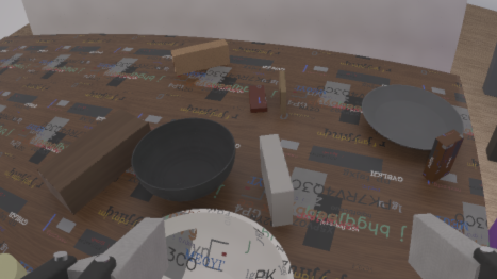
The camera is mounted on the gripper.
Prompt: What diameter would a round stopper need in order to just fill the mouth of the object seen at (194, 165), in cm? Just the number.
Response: 11.8

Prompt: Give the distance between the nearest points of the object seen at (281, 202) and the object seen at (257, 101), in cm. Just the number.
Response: 11.8

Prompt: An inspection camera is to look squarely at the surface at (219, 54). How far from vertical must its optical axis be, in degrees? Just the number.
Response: 90

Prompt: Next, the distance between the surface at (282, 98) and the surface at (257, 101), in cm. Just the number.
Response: 4.8

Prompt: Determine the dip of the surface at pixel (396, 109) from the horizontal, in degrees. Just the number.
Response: 0

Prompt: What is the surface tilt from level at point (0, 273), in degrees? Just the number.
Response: 0

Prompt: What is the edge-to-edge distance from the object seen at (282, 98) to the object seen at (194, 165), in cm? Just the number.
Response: 11.2

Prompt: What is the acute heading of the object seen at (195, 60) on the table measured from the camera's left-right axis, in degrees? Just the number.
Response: 18

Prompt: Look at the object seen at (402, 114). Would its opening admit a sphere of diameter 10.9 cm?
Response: yes

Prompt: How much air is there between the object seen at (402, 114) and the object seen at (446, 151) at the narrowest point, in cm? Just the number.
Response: 1.0

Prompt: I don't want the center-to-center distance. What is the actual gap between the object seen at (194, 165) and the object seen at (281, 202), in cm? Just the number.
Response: 2.7

